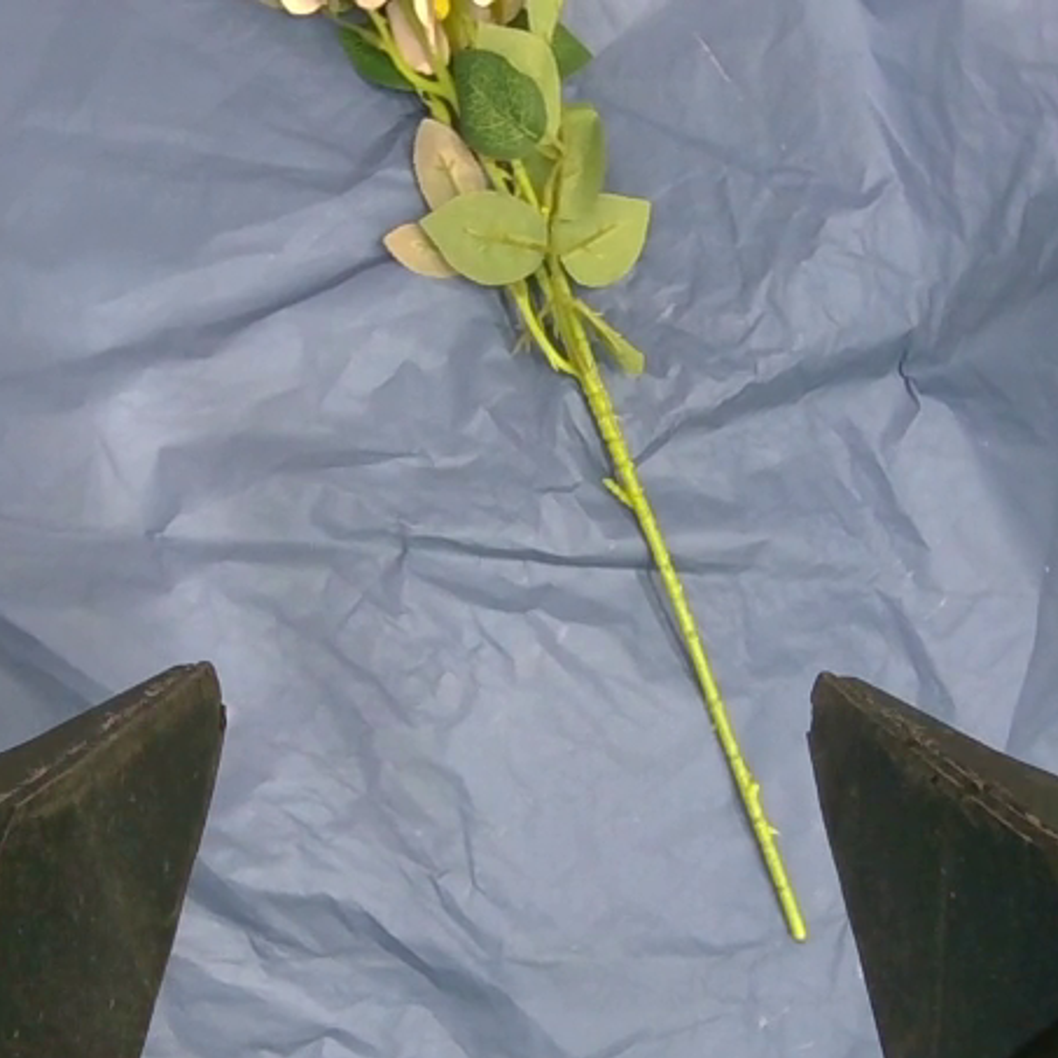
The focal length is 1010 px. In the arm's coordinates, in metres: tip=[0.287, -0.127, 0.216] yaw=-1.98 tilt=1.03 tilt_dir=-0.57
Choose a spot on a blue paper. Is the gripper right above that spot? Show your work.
Blue paper: at (141, 442)
Going straight down, the gripper lands at: (358, 694)
Offset right in the picture ≈ -0.073 m
Offset up in the picture ≈ 0.081 m
Picture right, in the arm's axes = (cos(yaw), sin(yaw)) = (cos(-1.98), sin(-1.98)) = (-0.398, -0.917)
Picture up, in the arm's axes = (-sin(yaw), cos(yaw)) = (0.917, -0.398)
Move = offset right * picture right + offset up * picture up = -0.073 * (-0.398, -0.917) + 0.081 * (0.917, -0.398) = (0.103, 0.035) m
Goal = tip + move = (0.287, -0.127) + (0.103, 0.035) = (0.390, -0.092) m
Length of the move = sqrt(0.103^2 + 0.035^2) = 0.109 m
Lined up (within 0.02 m)? 0.109 >= 0.02, so no
